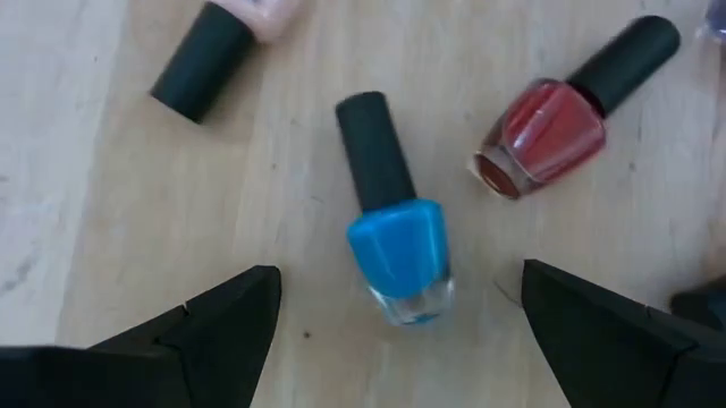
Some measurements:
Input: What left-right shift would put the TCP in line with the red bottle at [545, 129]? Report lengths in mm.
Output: right: 37
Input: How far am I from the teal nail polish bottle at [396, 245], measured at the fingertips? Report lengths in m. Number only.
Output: 0.019
